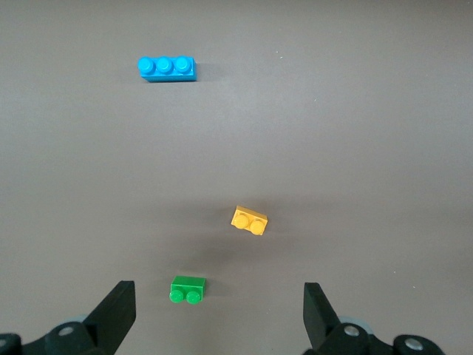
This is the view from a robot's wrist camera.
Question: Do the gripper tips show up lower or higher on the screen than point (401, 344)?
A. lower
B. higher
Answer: B

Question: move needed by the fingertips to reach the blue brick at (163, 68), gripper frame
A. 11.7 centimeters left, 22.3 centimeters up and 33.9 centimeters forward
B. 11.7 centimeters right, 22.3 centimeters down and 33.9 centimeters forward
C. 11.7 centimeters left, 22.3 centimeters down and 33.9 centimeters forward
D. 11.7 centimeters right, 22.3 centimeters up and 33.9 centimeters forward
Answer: A

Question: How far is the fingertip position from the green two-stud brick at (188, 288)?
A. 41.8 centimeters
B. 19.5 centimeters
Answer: A

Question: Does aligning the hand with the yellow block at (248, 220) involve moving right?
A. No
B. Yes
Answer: B

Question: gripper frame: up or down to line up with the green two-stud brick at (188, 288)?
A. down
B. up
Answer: A

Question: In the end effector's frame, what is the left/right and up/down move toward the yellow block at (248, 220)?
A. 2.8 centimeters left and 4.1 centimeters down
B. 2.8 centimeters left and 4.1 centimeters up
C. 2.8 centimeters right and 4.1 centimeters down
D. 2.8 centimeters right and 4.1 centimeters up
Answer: C

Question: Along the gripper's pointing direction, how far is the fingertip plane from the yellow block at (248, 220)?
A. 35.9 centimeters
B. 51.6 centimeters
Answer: A

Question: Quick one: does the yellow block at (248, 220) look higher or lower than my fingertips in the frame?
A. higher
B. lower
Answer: A

